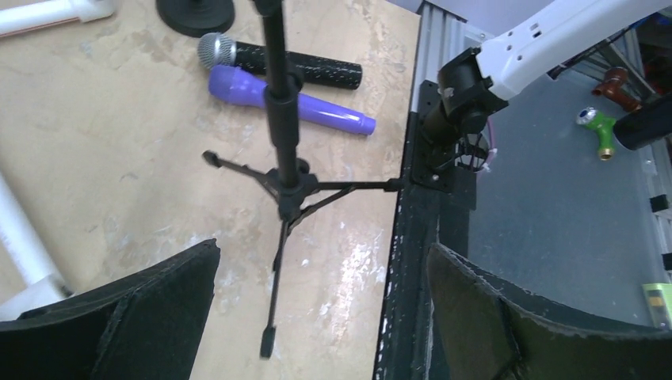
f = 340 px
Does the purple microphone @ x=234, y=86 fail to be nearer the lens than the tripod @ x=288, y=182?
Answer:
yes
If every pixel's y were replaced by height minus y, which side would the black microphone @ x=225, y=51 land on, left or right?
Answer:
left
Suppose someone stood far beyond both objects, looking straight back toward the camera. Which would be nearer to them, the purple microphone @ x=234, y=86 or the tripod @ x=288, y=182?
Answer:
the purple microphone
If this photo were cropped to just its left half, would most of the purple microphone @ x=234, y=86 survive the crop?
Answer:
yes
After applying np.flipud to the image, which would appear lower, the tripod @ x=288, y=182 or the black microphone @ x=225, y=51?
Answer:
the black microphone
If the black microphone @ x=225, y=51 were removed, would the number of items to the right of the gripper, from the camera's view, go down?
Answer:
no
